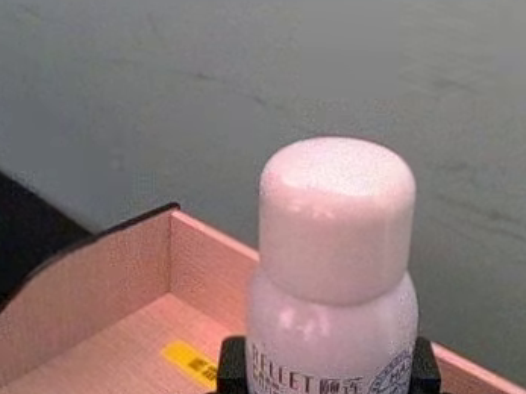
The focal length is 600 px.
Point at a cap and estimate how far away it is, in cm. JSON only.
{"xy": [337, 202], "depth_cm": 11.2}
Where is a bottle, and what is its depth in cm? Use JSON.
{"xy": [329, 337], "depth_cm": 12.2}
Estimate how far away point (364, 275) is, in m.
0.12
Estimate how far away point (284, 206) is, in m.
0.12
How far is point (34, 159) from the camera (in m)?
0.59
